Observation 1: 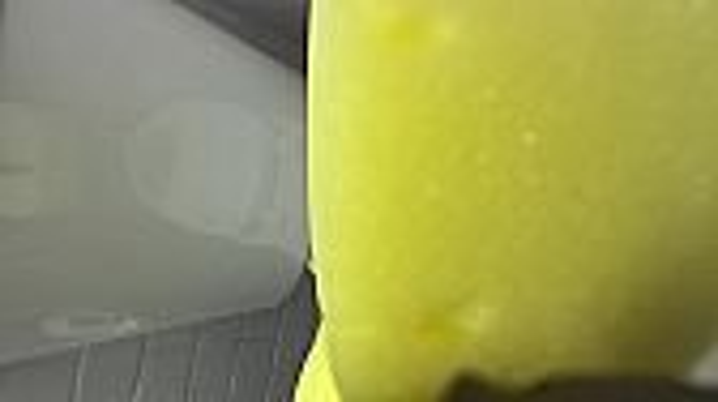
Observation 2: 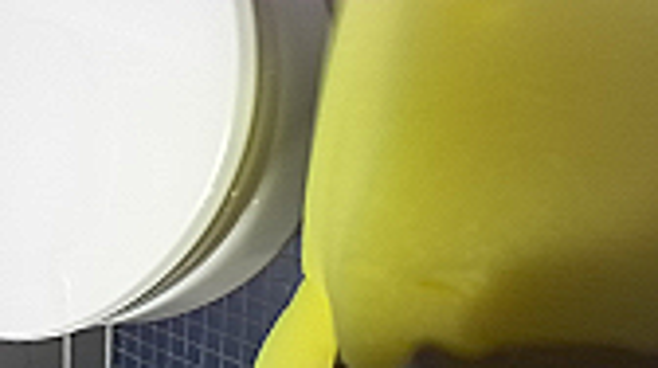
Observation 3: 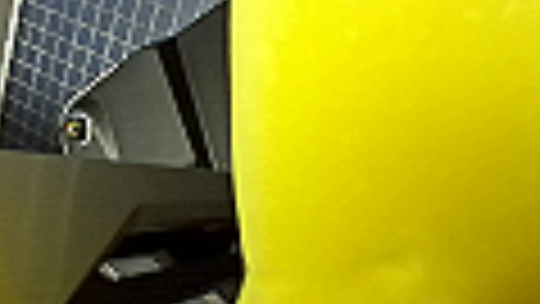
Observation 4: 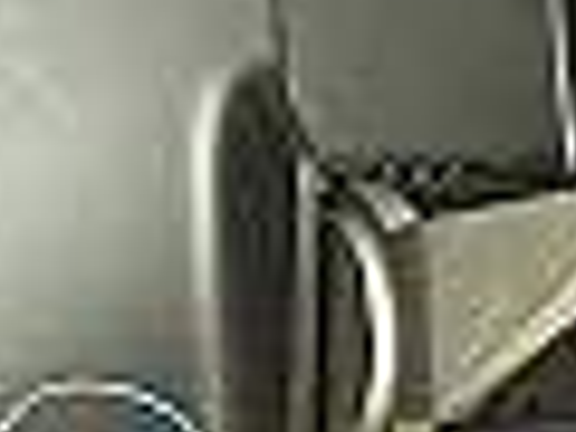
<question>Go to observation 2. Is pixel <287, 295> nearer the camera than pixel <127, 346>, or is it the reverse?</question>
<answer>Pixel <287, 295>.</answer>
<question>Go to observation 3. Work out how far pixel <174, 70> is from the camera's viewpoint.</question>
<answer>55.3 cm.</answer>
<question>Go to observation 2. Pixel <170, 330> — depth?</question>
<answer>80.3 cm.</answer>
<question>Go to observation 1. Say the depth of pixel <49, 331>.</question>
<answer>35.2 cm.</answer>
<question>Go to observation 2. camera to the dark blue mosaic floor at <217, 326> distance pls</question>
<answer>74.6 cm.</answer>
